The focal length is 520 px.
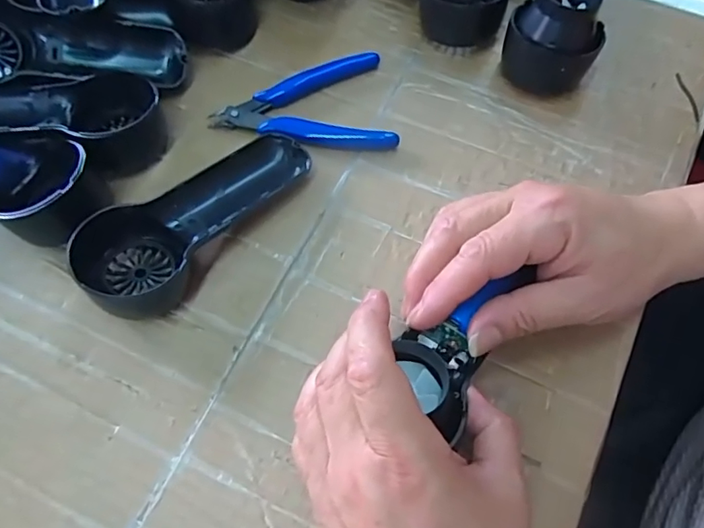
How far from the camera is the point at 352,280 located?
0.311 metres

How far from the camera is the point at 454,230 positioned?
0.841 feet

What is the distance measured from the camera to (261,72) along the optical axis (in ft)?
1.252

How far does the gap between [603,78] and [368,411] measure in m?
0.305

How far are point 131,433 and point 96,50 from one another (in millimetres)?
256

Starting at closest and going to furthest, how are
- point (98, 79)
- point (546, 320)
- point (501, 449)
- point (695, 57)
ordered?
point (501, 449), point (546, 320), point (98, 79), point (695, 57)

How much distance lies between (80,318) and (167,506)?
120 mm

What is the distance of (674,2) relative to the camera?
0.408 m

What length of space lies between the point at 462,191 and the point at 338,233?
0.280 ft

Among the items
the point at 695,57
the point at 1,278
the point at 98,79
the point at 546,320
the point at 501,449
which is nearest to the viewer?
the point at 501,449

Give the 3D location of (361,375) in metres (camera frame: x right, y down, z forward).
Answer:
(0.004, 0.045, 0.205)

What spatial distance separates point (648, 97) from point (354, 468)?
32.7cm

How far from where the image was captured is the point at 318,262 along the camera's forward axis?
0.315m

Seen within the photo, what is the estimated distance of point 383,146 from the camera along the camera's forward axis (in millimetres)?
347

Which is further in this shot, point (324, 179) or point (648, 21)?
point (648, 21)

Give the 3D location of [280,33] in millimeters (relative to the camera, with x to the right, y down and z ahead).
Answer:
(-54, -171, 401)

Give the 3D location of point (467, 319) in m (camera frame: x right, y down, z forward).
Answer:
(0.058, 0.028, 0.257)

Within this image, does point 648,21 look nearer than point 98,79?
No

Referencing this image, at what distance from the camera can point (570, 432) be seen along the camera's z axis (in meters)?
0.271

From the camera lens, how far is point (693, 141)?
1.149 ft

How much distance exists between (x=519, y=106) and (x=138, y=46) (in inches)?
10.41

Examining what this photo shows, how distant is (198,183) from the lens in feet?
1.050

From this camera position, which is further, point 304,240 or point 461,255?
point 304,240
